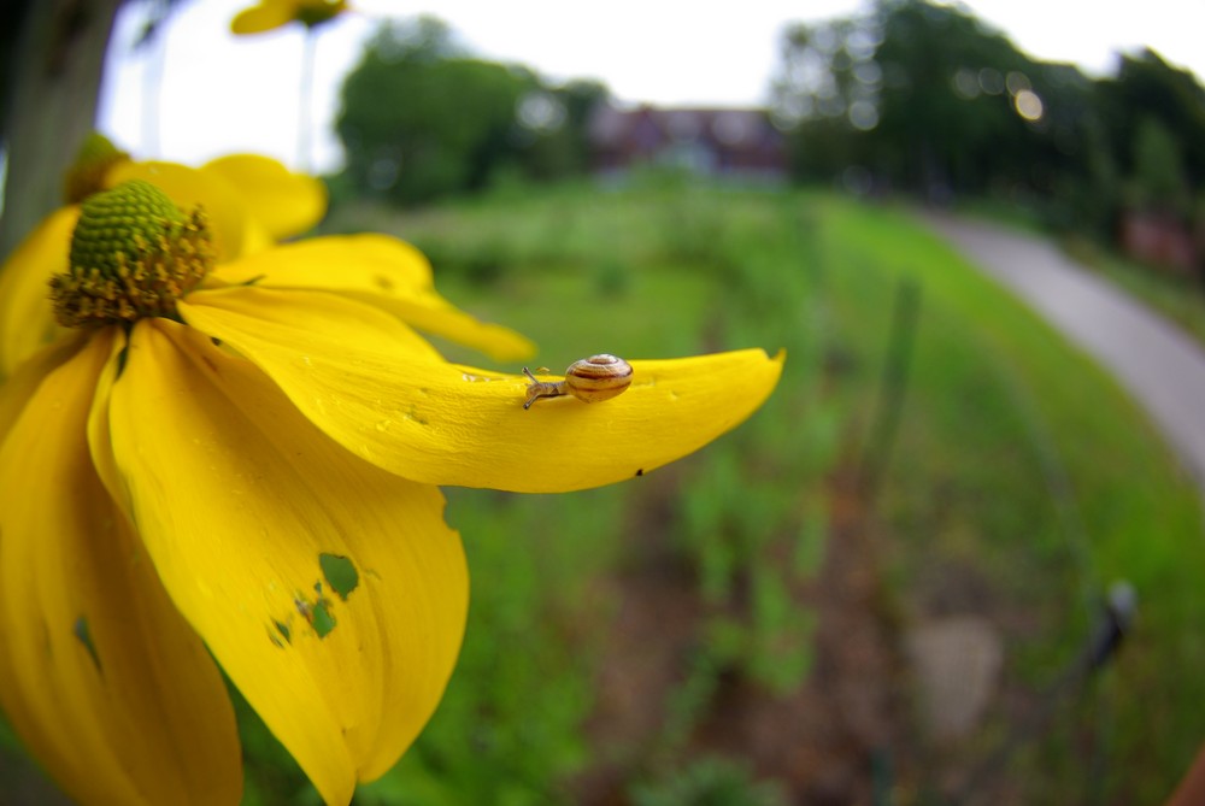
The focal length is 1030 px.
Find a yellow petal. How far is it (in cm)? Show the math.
Location: (478, 404)
Opposite edges: (184, 317), (744, 418)
Size in pixels = sqrt((744 - 184)^2 + (418 - 317)^2) = 569 px
Physical size: about 5.5 cm
Distance = focal length * physical size / size in pixels = 1030 * 5.5 / 569 = 10.0 cm
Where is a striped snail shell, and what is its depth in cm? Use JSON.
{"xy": [585, 380], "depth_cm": 9.8}
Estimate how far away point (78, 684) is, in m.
0.099
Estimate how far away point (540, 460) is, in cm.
9.6
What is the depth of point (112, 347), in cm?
12.6
